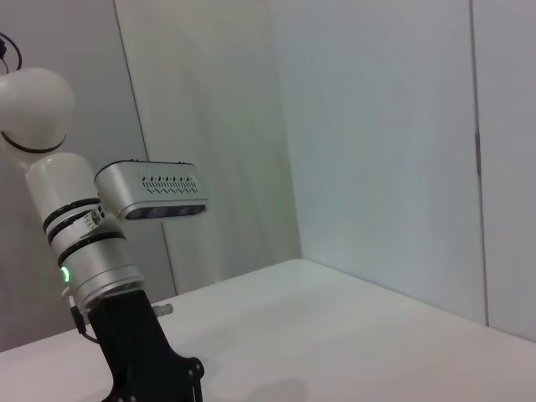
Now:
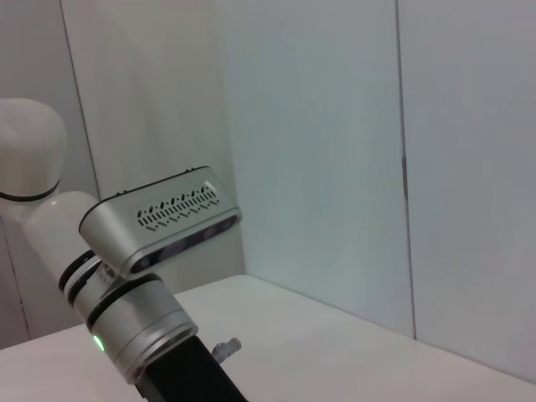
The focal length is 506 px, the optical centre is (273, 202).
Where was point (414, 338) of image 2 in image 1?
[486, 325]
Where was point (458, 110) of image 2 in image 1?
out of view
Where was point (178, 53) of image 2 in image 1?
[229, 37]
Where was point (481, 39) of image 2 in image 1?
out of view
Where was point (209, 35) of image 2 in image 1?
[260, 16]
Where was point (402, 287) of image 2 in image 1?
[474, 271]
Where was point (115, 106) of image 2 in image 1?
[168, 94]
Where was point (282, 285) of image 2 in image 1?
[341, 269]
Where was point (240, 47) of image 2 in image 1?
[295, 25]
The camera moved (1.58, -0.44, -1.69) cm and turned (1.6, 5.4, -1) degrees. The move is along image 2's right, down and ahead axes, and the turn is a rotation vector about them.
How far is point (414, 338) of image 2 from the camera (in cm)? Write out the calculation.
Match in image 1: (486, 325)
Lens distortion: small
With the camera's turn undone = (486, 325) rotated by (-1.6, -5.4, 1) degrees = (431, 339)
Parallax in x = 431 - 414 = 17 px
Pixels from centre = 431 - 273 = 158 px
Depth = (focal length * move right - pixels from centre * move ahead) / parallax = (506 * 1.58 - 158 * (-1.69)) / 17 = (799.48 - (-267.02)) / 17 = 1066.5 / 17 = 62.7 cm
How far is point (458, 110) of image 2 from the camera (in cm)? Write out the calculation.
Match in image 1: out of view, so can't triangulate
Estimated depth ≈ 51.5 cm
